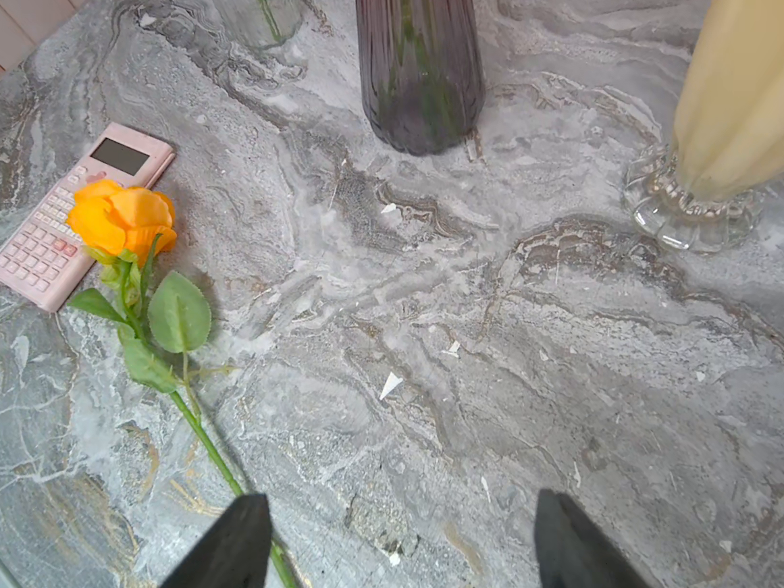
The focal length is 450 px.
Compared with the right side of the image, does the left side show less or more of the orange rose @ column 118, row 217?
more
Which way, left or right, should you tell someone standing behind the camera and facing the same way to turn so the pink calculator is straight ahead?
left
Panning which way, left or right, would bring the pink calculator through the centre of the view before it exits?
left
